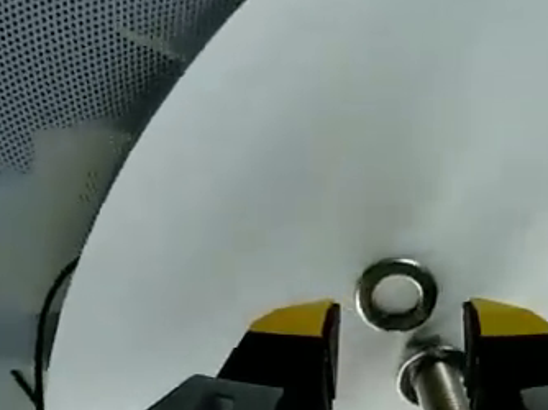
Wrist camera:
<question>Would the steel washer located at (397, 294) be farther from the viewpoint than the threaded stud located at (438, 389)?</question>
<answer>yes</answer>
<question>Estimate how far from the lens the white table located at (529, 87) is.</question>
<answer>12.0 centimetres</answer>
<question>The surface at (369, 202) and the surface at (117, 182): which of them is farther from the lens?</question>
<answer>the surface at (117, 182)</answer>
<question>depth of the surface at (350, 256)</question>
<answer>14.9 centimetres</answer>
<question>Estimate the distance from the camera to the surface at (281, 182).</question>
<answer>15.4 centimetres</answer>
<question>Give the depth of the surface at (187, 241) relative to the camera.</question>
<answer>16.9 centimetres</answer>
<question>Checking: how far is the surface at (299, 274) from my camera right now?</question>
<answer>15.6 centimetres</answer>
